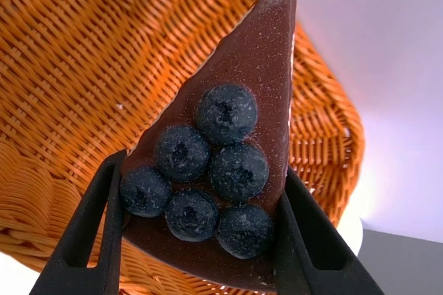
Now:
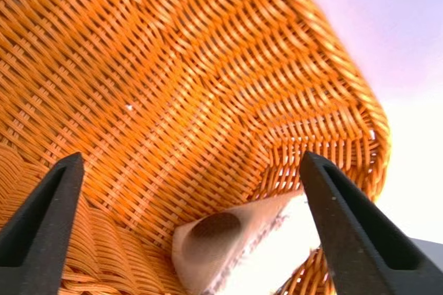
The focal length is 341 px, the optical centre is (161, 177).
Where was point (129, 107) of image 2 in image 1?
[119, 106]
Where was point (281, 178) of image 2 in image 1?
hidden
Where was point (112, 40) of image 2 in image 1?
[104, 43]
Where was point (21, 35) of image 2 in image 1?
[19, 38]
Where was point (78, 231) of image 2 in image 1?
hidden
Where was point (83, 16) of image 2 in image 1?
[76, 21]
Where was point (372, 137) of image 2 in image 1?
[346, 135]
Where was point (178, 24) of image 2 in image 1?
[165, 30]
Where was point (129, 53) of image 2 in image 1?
[119, 55]
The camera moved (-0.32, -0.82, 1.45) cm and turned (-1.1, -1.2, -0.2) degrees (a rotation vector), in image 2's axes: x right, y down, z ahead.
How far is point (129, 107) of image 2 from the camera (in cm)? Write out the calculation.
In image 1: (119, 106)
Lens distortion: small
Corrected for the turn = (119, 106) rotated by (1.1, 1.2, 0.2) degrees = (126, 99)
Shift in y = 99 - 107 = -8 px, too small to triangulate
Estimated depth ~ 22.0 cm
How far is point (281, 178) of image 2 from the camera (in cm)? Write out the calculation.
In image 1: hidden, so can't triangulate
Estimated depth ~ 26.5 cm
